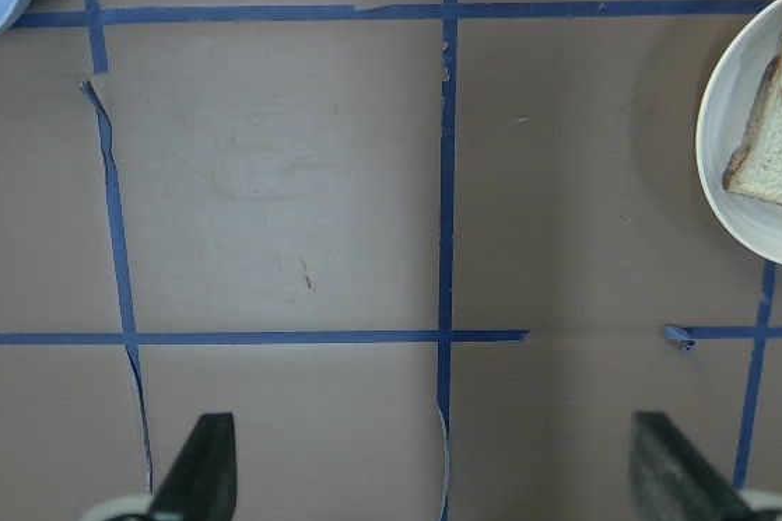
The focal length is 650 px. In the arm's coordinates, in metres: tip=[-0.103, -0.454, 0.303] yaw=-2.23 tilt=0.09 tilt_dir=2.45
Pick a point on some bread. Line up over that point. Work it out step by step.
Bread: at (775, 164)
Where the gripper would land: (398, 187)
Error right in the picture ≈ 0.256 m
Error up in the picture ≈ 0.015 m
Picture right, in the arm's axes = (cos(yaw), sin(yaw)) = (cos(-2.23), sin(-2.23)) = (-0.612, -0.790)
Picture up, in the arm's axes = (-sin(yaw), cos(yaw)) = (0.790, -0.612)
Move = error right × picture right + error up × picture up = 0.256 × (-0.612, -0.790) + 0.015 × (0.790, -0.612) = (-0.145, -0.211) m
Target = tip + move = (-0.103, -0.454) + (-0.145, -0.211) = (-0.248, -0.665) m
Distance to move = √((-0.145)² + (-0.211)²) = 0.256 m
Already lined up (within 0.02 m)? 0.256 ≥ 0.02, so no
